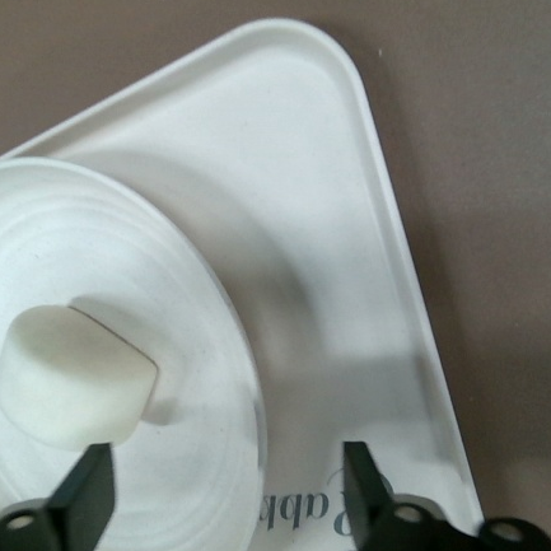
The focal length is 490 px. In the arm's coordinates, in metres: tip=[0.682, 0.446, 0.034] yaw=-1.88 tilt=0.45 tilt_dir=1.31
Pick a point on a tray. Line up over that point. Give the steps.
Tray: pixel (247, 139)
Where the gripper would land: (261, 428)
Error right in the picture: about -0.004 m
Error up in the picture: about 0.107 m
Picture right, in the arm's axes = (cos(yaw), sin(yaw)) = (cos(-1.88), sin(-1.88)) = (-0.304, -0.953)
Picture up, in the arm's axes = (-sin(yaw), cos(yaw)) = (0.953, -0.304)
Move = error right * picture right + error up * picture up = -0.004 * (-0.304, -0.953) + 0.107 * (0.953, -0.304) = (0.103, -0.029) m
Target = tip + move = (0.682, 0.446) + (0.103, -0.029) = (0.785, 0.417) m
Length of the move = sqrt(0.103^2 + (-0.029)^2) = 0.107 m
Lined up before the move (within 0.02 m)? 0.107 >= 0.02, so no
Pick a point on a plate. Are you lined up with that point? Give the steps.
Plate: pixel (29, 233)
Where the gripper would land: (261, 428)
Error right in the picture: about -0.112 m
Error up in the picture: about 0.072 m
Picture right, in the arm's axes = (cos(yaw), sin(yaw)) = (cos(-1.88), sin(-1.88)) = (-0.304, -0.953)
Picture up, in the arm's axes = (-sin(yaw), cos(yaw)) = (0.953, -0.304)
Move = error right * picture right + error up * picture up = -0.112 * (-0.304, -0.953) + 0.072 * (0.953, -0.304) = (0.103, 0.085) m
Target = tip + move = (0.682, 0.446) + (0.103, 0.085) = (0.785, 0.531) m
Length of the move = sqrt(0.103^2 + 0.085^2) = 0.134 m
Lined up (within 0.02 m)? 0.134 >= 0.02, so no
